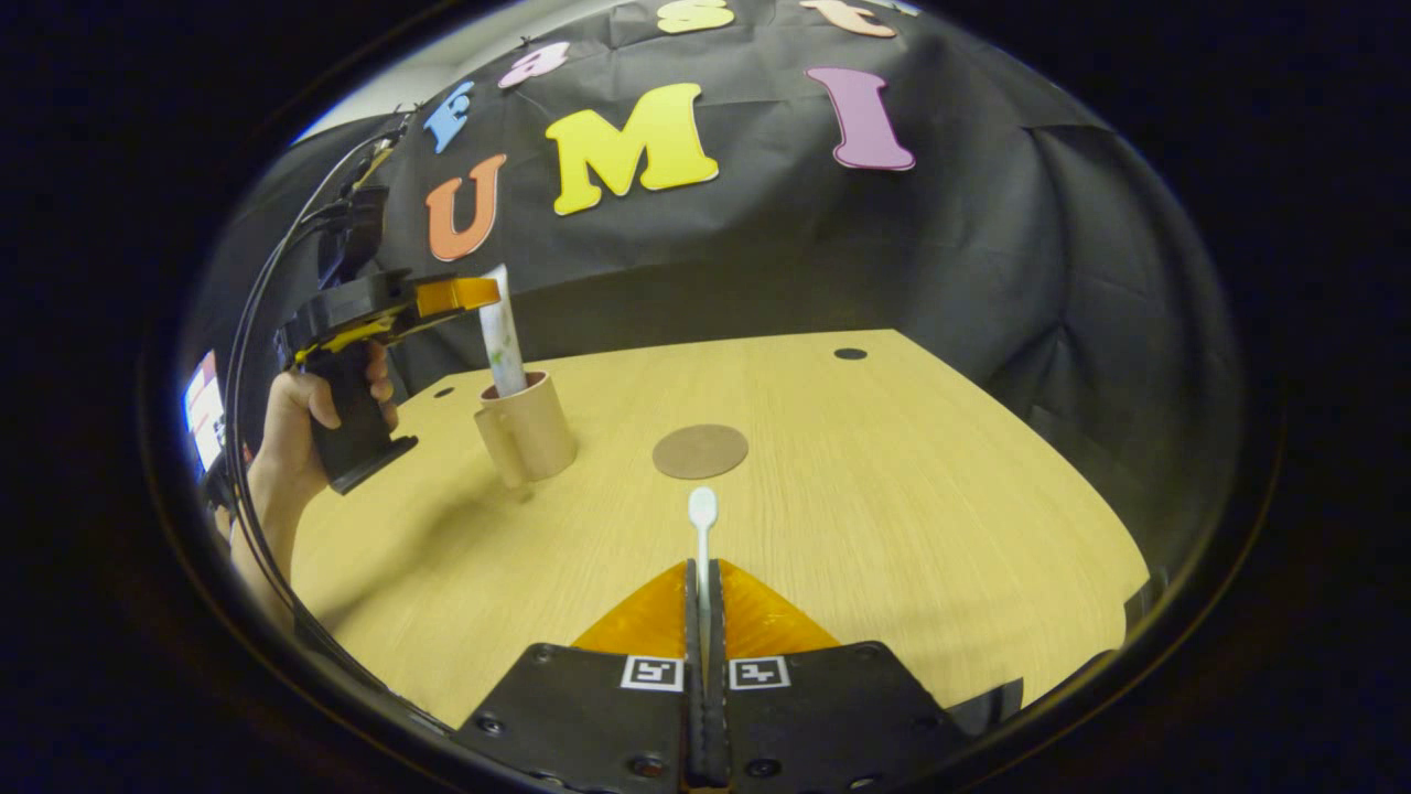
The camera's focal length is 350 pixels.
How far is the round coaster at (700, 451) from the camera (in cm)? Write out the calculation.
Real size ≈ 8.4 cm
Edges: (652, 458), (748, 445)
Apparent size = sqrt((748 - 652)^2 + (458 - 445)^2) = 97 px
Distance = focal length * real size / apparent size = 350 * 8.4 / 97 = 30.3 cm
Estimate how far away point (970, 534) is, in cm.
16.1
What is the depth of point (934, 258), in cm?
48.0
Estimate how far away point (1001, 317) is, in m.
0.478
